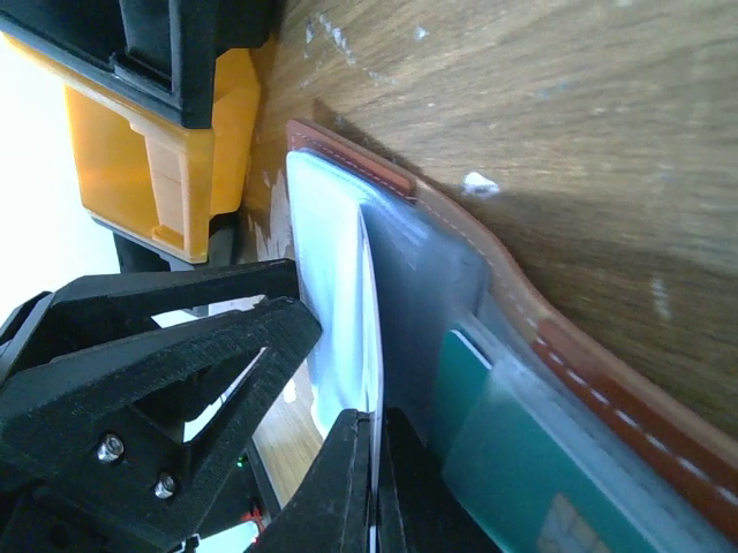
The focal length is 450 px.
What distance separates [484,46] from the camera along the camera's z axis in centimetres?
6.5

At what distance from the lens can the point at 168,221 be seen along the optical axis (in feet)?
0.752

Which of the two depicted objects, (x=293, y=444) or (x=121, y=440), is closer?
(x=121, y=440)

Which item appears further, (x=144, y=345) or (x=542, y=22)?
(x=144, y=345)

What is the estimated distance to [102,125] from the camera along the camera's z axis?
24.9 cm

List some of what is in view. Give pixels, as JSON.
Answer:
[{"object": "teal credit card", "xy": [554, 462]}]

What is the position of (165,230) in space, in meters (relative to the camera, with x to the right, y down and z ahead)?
(-0.108, -0.025, 0.237)

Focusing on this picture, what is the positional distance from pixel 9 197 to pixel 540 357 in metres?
0.697

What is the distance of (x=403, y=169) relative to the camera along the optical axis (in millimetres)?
92

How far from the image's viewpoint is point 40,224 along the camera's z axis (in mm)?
579

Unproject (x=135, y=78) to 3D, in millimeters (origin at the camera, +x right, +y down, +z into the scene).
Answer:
(-69, -58, 130)

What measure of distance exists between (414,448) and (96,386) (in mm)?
82

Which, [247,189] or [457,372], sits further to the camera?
[247,189]

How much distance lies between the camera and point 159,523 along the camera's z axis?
0.127 meters

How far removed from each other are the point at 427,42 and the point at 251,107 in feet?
0.402

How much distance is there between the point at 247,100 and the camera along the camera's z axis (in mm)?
176

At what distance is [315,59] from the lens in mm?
123

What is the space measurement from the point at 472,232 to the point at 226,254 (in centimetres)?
25.3
